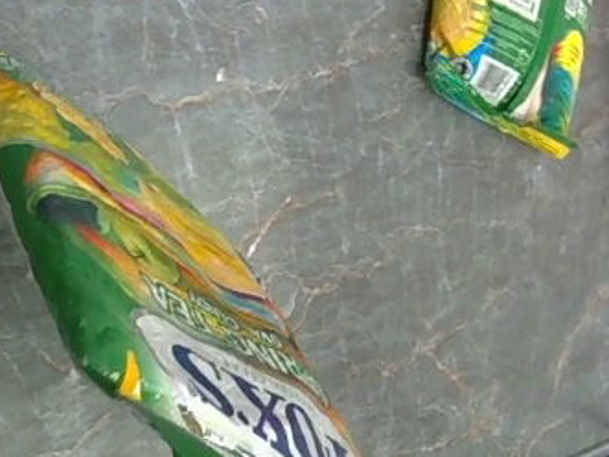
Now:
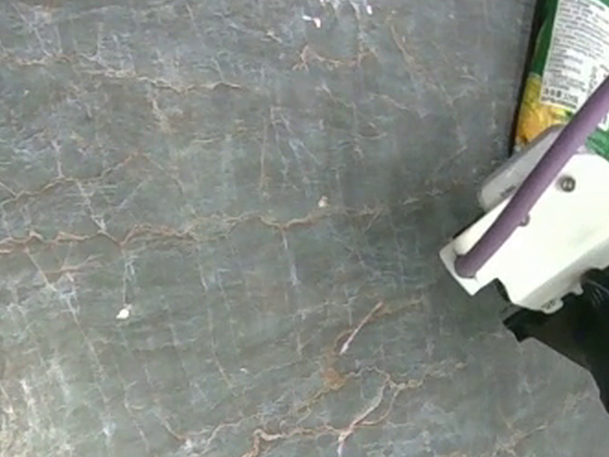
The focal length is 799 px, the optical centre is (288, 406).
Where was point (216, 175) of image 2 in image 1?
[87, 40]
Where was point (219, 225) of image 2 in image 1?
[96, 105]
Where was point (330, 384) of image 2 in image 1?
hidden
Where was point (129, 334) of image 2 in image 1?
out of view
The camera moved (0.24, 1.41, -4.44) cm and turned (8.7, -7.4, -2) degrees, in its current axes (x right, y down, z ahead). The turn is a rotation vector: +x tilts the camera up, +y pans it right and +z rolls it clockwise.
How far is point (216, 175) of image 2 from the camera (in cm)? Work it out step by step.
In image 1: (87, 40)
Lens distortion: small
Corrected for the turn = (87, 40) rotated by (-8.7, 7.4, 2) degrees = (212, 180)
Parallax in y = 180 - 175 = 5 px, too small to triangulate
Estimated depth ~ 31.2 cm
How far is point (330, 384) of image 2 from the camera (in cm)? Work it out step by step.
In image 1: hidden, so can't triangulate
Estimated depth ~ 36.0 cm
